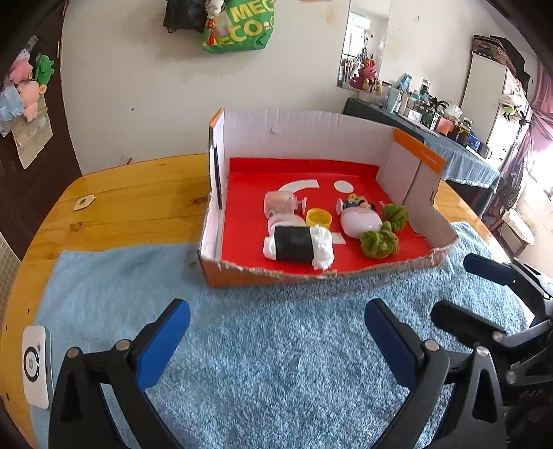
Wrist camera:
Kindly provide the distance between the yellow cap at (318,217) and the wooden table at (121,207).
The 3D distance between the yellow cap at (318,217) and the wooden table at (121,207) comes to 0.296 meters.
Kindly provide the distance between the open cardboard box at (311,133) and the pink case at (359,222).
The 3D distance between the open cardboard box at (311,133) and the pink case at (359,222) comes to 0.159 meters.
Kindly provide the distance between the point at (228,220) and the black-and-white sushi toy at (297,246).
The 3D distance between the point at (228,220) and the black-and-white sushi toy at (297,246) comes to 0.098 meters.
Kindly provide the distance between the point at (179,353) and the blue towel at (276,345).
The 3D distance between the point at (179,353) and the blue towel at (276,345) comes to 0.079 meters.
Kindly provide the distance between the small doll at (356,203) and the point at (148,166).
The 3D distance between the small doll at (356,203) and the point at (148,166) comes to 0.386 meters.
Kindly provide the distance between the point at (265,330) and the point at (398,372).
The 3D distance between the point at (265,330) and the point at (398,372) comes to 0.117 meters.
